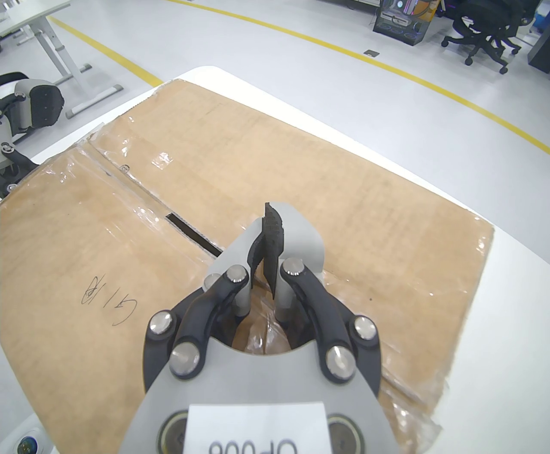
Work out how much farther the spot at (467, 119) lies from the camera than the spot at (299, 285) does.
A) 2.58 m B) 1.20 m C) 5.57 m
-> B
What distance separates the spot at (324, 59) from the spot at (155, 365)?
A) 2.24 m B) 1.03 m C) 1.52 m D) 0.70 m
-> A
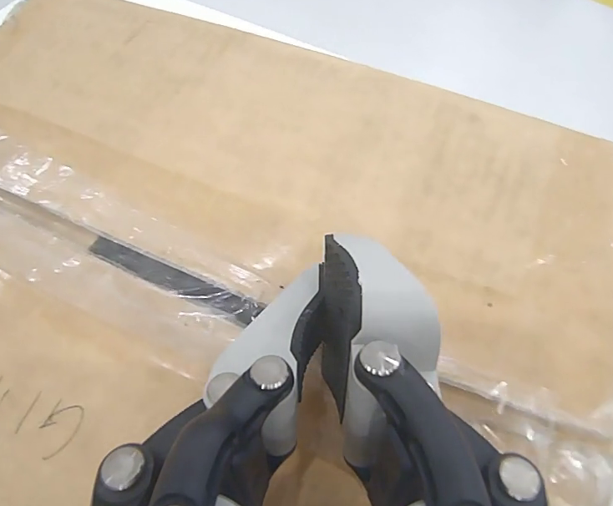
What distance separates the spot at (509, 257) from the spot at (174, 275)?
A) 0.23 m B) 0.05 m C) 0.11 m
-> C
